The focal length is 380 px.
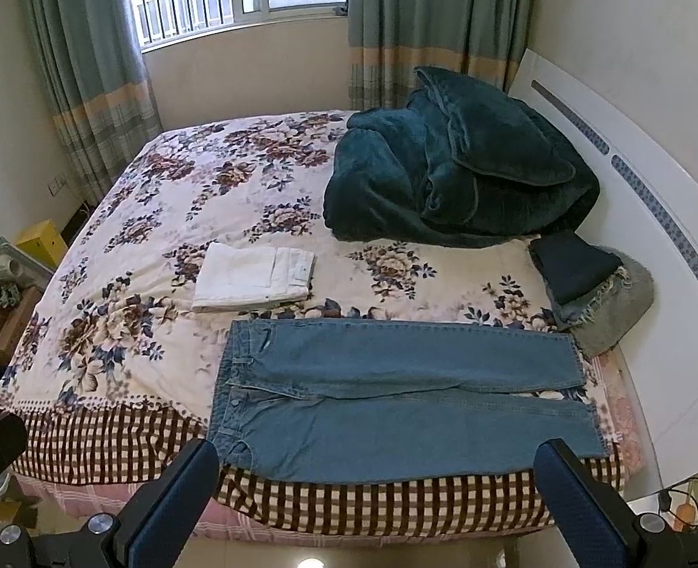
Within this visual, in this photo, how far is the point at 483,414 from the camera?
21.72 inches

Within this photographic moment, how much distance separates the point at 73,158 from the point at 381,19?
1978 millimetres

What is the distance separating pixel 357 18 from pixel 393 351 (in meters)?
1.67

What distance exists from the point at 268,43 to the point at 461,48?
971 mm

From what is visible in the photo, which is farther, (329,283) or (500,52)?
(500,52)

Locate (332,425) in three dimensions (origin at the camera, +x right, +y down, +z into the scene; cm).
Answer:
(-2.6, 20.7, 52.8)

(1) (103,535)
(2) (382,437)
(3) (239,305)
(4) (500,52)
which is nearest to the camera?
(1) (103,535)

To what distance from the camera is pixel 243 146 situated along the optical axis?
152.5 centimetres

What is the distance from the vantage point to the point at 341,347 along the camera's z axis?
25.11 inches

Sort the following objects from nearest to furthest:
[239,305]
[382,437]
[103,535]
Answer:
[103,535] < [382,437] < [239,305]

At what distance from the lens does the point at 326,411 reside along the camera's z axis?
1.789ft

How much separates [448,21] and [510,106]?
762mm

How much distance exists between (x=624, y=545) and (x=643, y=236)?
98.4 cm

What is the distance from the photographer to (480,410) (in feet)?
1.83

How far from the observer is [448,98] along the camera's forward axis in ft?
3.68

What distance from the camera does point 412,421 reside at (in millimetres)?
539

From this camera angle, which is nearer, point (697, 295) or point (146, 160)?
point (697, 295)

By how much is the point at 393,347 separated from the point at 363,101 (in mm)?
1608

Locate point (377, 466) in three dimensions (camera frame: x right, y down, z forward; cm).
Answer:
(3.8, 25.3, 48.4)

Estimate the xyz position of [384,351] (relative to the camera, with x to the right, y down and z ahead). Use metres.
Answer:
(0.059, 0.114, 0.630)

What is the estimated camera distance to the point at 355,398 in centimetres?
56.3

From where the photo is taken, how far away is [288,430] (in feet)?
1.70

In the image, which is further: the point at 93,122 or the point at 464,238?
the point at 93,122
